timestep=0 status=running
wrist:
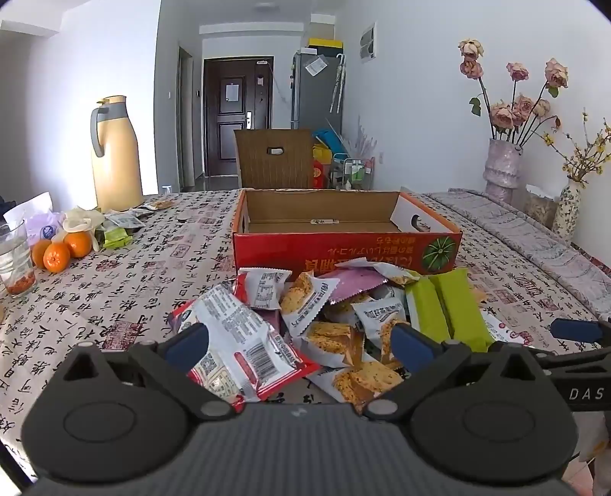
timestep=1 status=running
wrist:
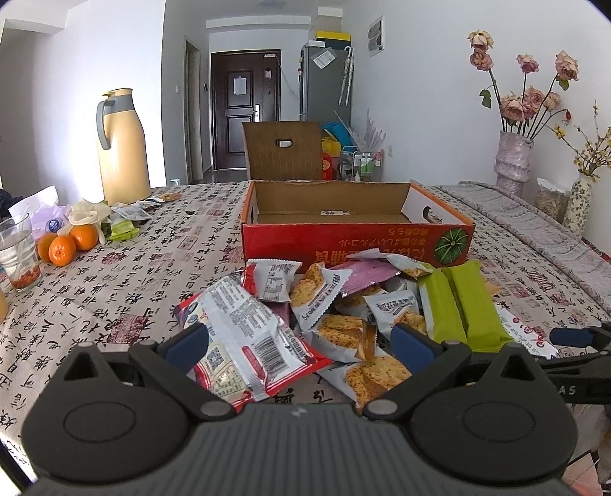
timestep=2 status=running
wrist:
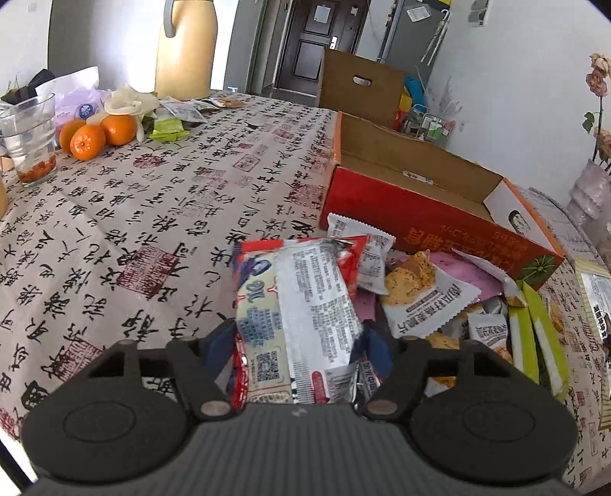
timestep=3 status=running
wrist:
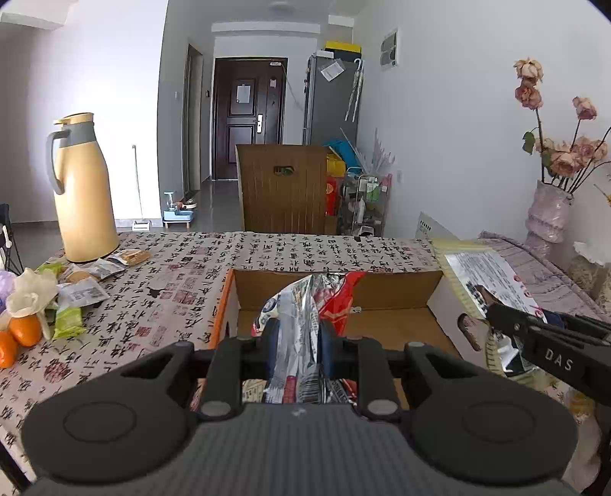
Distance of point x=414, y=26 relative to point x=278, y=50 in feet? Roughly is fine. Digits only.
10
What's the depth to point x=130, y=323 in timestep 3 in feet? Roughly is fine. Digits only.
1
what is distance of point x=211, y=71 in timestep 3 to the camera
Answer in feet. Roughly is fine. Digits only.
12
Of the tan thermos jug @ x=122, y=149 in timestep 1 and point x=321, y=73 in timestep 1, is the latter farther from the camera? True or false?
True.
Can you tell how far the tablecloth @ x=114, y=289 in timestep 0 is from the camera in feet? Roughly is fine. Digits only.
1
